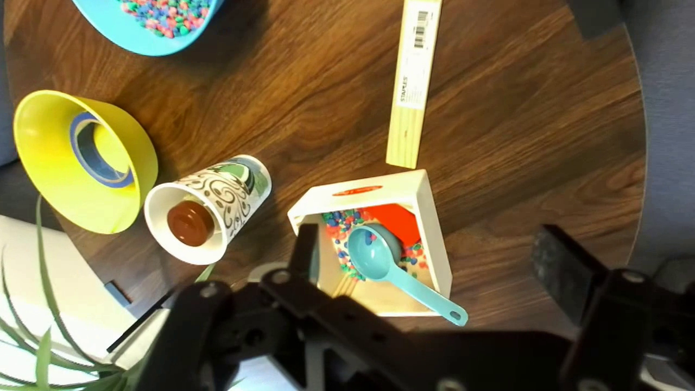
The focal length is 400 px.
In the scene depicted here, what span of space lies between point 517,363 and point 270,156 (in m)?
0.398

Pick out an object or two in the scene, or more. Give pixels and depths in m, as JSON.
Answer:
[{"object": "barcode", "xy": [422, 30], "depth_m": 0.341}]

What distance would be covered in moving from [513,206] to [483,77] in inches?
5.11

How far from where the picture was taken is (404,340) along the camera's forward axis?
0.269 feet

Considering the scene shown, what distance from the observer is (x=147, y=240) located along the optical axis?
59.4 cm

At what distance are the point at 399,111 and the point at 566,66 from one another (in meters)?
0.142

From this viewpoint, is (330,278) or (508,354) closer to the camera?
(508,354)

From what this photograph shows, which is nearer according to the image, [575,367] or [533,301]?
[575,367]

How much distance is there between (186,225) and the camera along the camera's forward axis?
0.372 m

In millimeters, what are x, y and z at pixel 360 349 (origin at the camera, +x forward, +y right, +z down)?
(81, 2, 31)

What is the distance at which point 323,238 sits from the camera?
457mm

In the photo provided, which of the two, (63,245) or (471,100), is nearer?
(471,100)

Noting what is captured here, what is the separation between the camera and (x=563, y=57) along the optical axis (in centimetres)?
31.7

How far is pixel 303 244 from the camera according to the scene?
13.8cm

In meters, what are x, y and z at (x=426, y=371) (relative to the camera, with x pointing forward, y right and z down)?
(0.072, 0.014, 0.031)

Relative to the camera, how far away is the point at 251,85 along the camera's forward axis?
41.9cm

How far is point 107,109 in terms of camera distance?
1.457ft

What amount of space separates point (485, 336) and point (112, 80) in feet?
1.712
